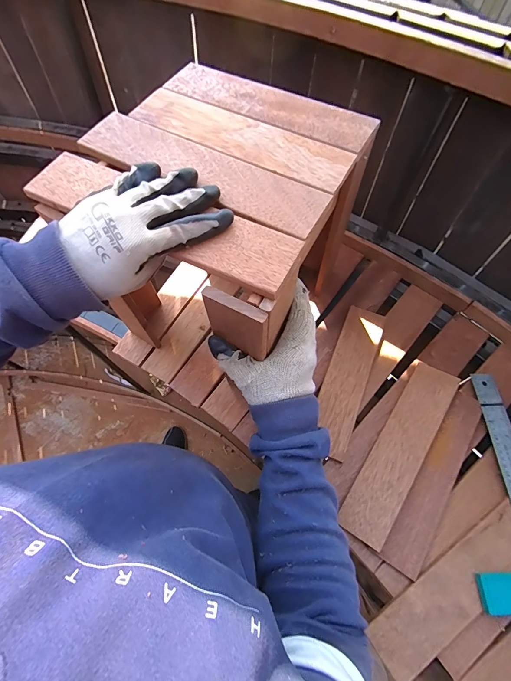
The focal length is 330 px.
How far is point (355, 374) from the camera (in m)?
0.53
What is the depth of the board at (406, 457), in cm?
48.5
